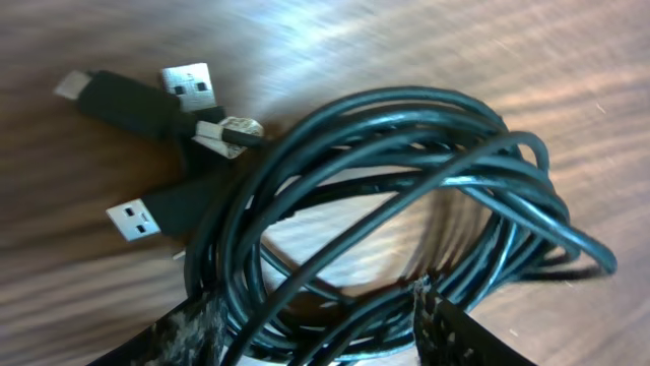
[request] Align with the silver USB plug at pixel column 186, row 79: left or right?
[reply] left
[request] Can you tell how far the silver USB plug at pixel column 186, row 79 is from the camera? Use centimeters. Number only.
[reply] 9.4
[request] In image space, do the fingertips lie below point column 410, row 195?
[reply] yes
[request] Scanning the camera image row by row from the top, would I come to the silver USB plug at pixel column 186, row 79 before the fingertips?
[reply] yes
